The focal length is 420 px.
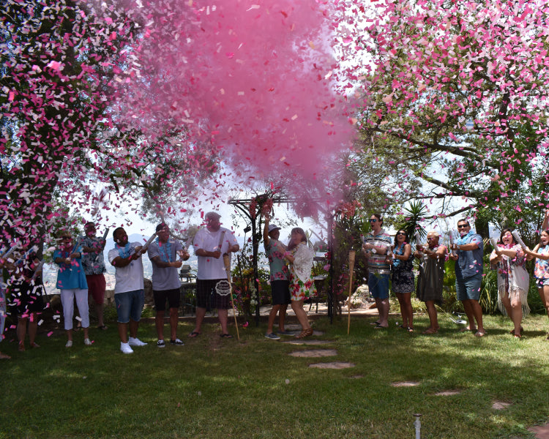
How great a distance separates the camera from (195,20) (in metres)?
3.48

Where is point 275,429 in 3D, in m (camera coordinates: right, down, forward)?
(0.01, 1.45, 2.92)

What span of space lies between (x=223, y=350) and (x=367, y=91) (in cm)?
413

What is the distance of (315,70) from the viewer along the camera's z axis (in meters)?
3.80

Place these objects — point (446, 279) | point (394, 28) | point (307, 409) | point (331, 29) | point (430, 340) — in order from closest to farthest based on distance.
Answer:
point (307, 409)
point (331, 29)
point (430, 340)
point (394, 28)
point (446, 279)

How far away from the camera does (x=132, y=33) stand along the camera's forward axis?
4605mm

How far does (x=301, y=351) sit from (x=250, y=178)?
7.35ft

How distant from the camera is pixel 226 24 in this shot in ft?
11.1

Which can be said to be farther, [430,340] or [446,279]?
[446,279]

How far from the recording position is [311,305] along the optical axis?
862cm

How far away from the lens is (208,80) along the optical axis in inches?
141

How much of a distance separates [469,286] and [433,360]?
180 cm

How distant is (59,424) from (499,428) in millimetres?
3150

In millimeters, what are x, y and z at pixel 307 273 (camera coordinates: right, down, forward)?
(487, 786, 6145)

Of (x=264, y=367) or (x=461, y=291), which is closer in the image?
(x=264, y=367)

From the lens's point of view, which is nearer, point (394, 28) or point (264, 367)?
point (264, 367)

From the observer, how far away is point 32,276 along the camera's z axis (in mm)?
5617

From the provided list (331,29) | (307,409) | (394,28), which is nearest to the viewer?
(307,409)

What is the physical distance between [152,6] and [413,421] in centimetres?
403

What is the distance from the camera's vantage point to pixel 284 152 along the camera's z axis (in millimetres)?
4188

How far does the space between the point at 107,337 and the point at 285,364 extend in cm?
336

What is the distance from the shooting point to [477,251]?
5945 mm

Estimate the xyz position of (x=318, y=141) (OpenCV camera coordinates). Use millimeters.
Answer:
(447, -786, 4238)
